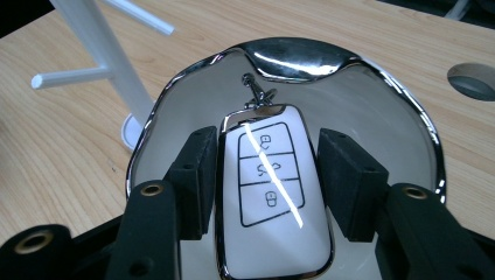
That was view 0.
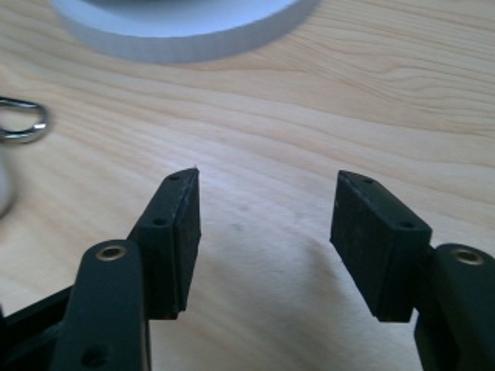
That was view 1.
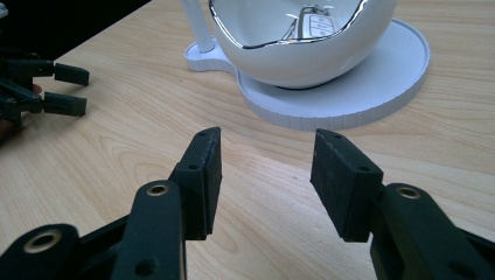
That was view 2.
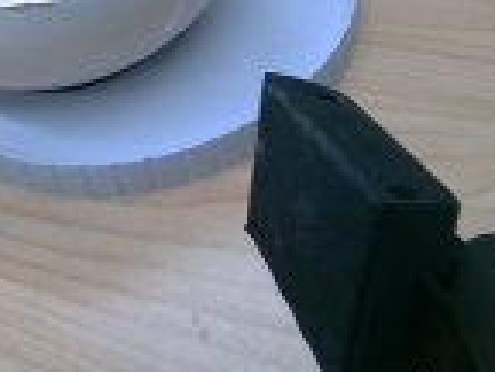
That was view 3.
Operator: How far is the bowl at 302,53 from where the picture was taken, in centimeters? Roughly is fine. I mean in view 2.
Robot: 16 cm
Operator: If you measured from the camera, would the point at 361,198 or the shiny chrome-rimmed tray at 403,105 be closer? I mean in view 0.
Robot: the point at 361,198
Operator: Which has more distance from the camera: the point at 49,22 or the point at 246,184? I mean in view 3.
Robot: the point at 246,184
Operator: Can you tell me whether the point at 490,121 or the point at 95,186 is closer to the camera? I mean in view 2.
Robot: the point at 490,121
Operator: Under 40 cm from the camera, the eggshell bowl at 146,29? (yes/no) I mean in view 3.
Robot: yes
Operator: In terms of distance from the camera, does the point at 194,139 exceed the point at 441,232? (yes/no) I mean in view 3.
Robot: yes
